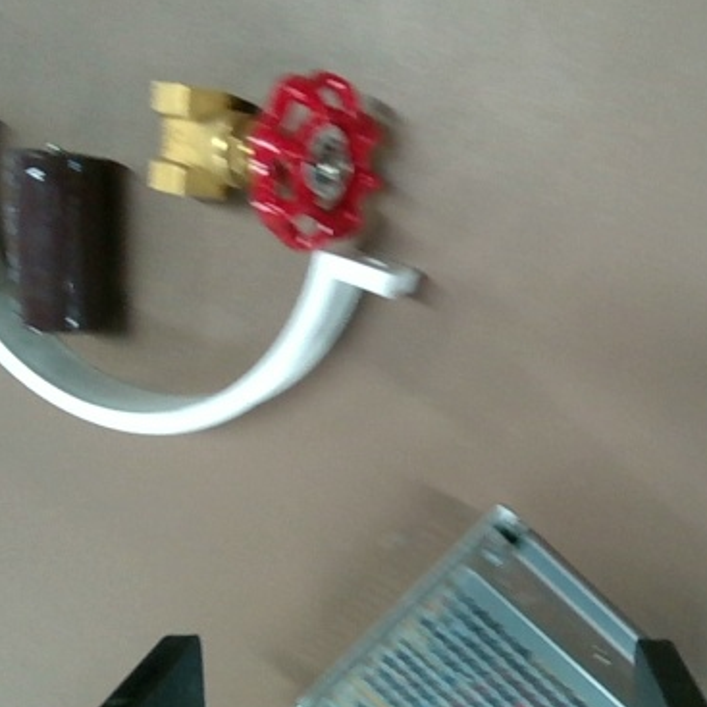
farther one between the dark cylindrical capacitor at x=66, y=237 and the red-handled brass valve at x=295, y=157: dark cylindrical capacitor
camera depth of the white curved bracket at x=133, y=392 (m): 0.285
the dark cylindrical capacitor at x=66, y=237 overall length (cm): 6.2
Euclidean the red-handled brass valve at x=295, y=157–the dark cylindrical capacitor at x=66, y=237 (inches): 4.1
